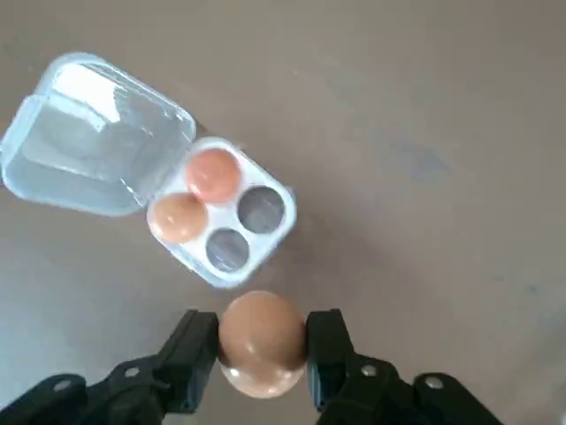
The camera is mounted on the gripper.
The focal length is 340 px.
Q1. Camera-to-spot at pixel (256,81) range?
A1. 292 millimeters

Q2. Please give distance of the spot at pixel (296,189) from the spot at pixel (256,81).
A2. 99 millimeters

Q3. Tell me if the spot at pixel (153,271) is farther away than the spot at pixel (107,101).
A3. Yes

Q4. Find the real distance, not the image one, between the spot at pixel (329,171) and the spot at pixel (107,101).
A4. 177 millimeters

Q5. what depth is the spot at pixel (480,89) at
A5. 275 millimeters

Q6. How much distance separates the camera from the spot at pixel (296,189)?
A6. 304 millimeters

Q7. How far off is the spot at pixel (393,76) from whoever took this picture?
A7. 280 millimeters

